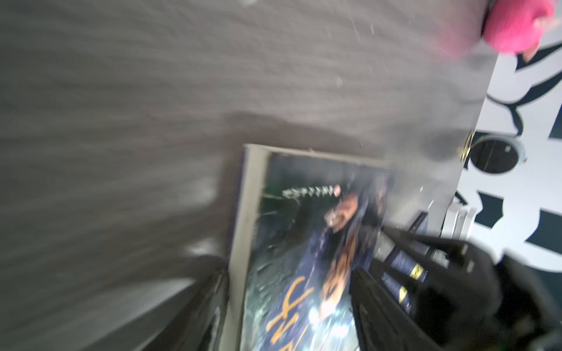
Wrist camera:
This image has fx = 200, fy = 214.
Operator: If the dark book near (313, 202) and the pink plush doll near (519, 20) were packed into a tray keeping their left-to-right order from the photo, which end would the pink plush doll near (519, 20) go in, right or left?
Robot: right
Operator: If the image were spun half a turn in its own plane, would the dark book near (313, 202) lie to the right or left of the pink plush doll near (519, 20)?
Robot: right
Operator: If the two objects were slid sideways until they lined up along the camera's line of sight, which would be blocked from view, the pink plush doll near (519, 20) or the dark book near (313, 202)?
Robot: the pink plush doll
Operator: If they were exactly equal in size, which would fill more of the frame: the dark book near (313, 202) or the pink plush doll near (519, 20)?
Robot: the dark book
